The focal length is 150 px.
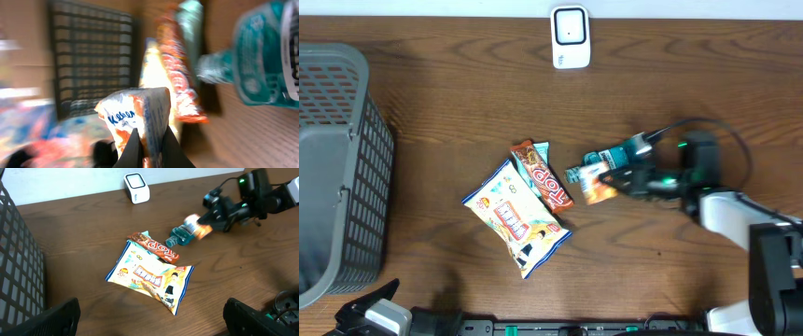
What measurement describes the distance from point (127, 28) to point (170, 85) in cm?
32.1

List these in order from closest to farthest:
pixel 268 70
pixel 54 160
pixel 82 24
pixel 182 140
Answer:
pixel 268 70 < pixel 182 140 < pixel 82 24 < pixel 54 160

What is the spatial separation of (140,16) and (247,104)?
0.455m

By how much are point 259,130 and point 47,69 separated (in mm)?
484

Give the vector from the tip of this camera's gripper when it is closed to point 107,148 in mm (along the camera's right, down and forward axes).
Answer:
(-122, 163, 358)

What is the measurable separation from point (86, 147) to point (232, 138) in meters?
1.130

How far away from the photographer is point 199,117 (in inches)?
7.03

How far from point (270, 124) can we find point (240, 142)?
39 millimetres

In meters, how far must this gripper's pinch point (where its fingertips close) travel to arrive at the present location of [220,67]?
0.092

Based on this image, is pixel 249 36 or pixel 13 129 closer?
pixel 249 36

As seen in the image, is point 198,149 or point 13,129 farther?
point 13,129

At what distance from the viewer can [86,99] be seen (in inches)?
19.40

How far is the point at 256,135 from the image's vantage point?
0.139 m

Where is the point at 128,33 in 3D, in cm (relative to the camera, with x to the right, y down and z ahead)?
(-6.4, -16.0, 48.8)

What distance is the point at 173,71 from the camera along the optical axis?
20.5 centimetres

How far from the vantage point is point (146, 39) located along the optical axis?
440 mm

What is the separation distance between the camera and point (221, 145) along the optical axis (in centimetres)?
17.9

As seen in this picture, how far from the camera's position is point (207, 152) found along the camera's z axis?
0.205 m

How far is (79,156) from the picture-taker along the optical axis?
1.080 metres

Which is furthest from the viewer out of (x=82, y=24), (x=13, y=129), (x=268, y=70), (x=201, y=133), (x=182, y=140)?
(x=13, y=129)

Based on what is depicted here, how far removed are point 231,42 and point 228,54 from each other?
0.134 ft

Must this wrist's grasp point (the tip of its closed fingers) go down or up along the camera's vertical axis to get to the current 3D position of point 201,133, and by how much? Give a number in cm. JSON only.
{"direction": "down", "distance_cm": 3.6}

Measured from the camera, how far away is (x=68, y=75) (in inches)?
17.70

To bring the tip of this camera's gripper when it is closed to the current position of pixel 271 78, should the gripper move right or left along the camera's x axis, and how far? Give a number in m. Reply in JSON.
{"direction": "right", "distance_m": 0.072}

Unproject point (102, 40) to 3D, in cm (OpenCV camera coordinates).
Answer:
(-13.9, -12.9, 46.0)

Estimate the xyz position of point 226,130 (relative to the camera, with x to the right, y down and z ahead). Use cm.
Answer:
(8.9, 5.4, 17.1)
